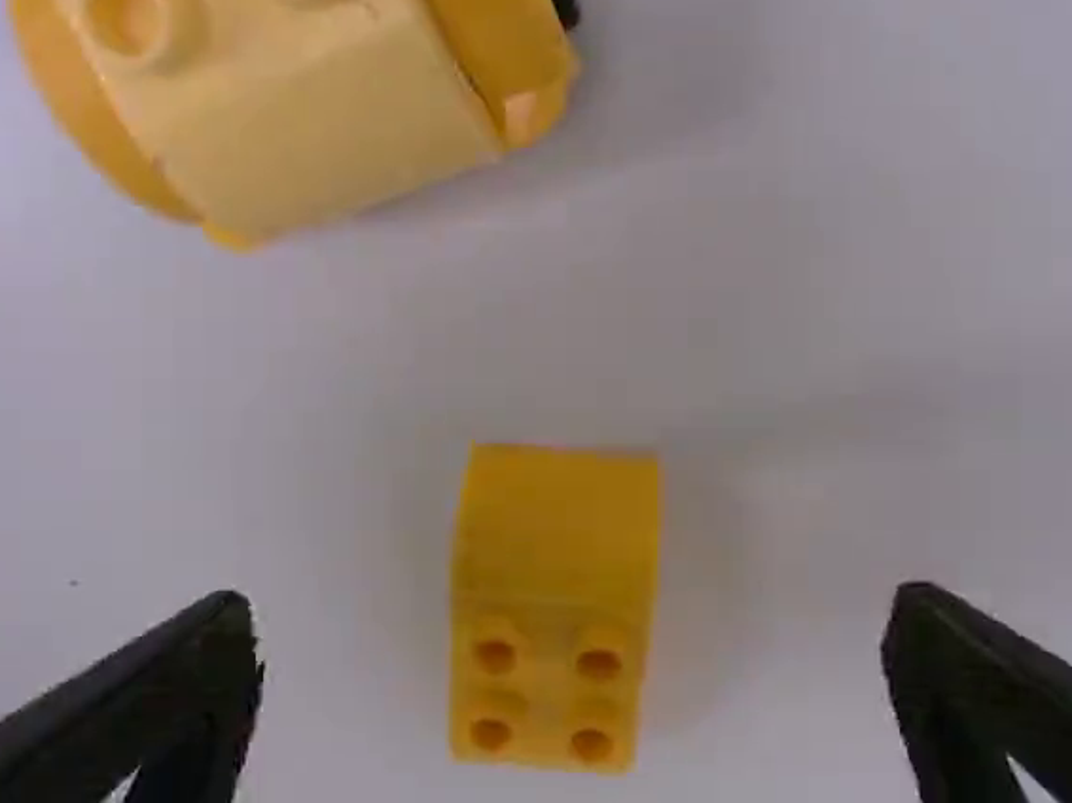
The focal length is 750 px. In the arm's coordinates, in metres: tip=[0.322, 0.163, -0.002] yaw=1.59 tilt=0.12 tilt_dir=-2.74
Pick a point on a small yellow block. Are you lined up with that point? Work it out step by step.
Small yellow block: pixel (557, 606)
Going straight down, the gripper lands at: (578, 569)
Gap right in the image: about -0.003 m
Gap up in the image: about -0.005 m
Image right, in the arm's axes = (cos(yaw), sin(yaw)) = (cos(1.59), sin(1.59)) = (-0.019, 1.000)
Image up, in the arm's axes = (-sin(yaw), cos(yaw)) = (-1.000, -0.019)
Move = gap right * image right + gap up * image up = -0.003 * (-0.019, 1.000) + (-0.005) * (-1.000, -0.019) = (0.005, -0.003) m
Goal = tip + move = (0.322, 0.163) + (0.005, -0.003) = (0.327, 0.160) m
Length of the move = sqrt(0.005^2 + (-0.003)^2) = 0.006 m
Lined up (within 0.02 m)? 0.006 < 0.02, so yes
